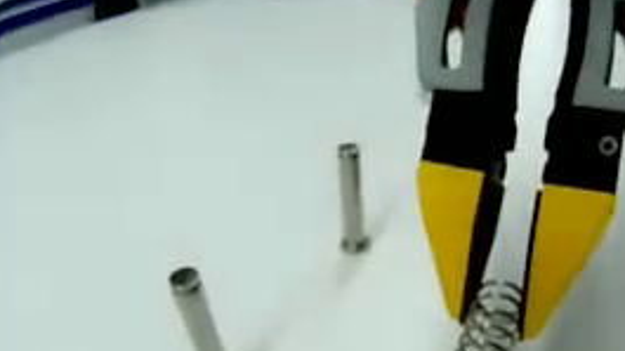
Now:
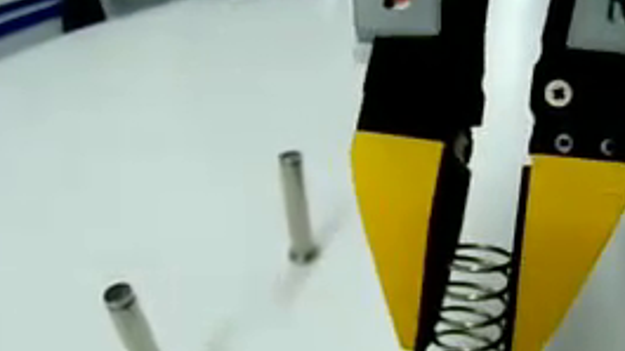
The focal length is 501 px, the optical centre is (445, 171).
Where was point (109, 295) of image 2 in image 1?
[175, 279]
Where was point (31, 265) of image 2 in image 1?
[76, 248]
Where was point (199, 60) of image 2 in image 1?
[238, 51]
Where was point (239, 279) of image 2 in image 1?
[290, 267]
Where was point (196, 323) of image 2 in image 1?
[249, 310]
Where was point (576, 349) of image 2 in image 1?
[618, 343]
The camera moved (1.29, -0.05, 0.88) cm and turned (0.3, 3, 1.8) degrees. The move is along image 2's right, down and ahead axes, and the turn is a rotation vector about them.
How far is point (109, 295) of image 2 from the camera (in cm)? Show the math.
In image 1: (175, 279)
Lens distortion: too large to triangulate
Depth ≈ 13.2 cm
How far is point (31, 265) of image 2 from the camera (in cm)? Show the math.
In image 1: (76, 248)
Lens distortion: too large to triangulate
Depth ≈ 21.7 cm
